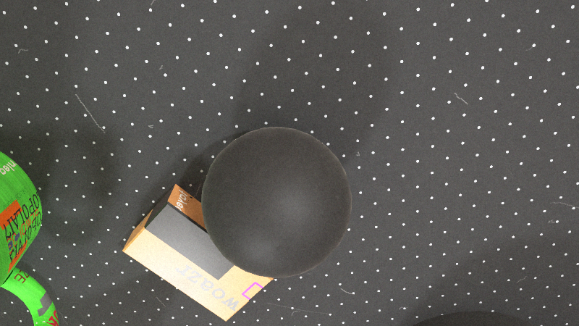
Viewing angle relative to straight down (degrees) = 24
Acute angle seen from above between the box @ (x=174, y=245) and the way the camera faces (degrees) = 47
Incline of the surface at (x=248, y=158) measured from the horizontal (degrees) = 63
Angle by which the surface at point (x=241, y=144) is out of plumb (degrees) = 8
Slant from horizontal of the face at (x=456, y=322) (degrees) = 90
